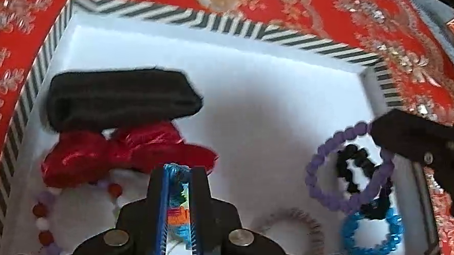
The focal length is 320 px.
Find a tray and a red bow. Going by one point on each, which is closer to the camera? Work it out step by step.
Tray: pixel (278, 90), depth ≈ 28.5 cm
Red bow: pixel (83, 157), depth ≈ 18.9 cm
Depths: 18.9 < 28.5
Answer: red bow
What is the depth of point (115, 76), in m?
0.21
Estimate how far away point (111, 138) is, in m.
0.21
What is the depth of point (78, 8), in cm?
26.6
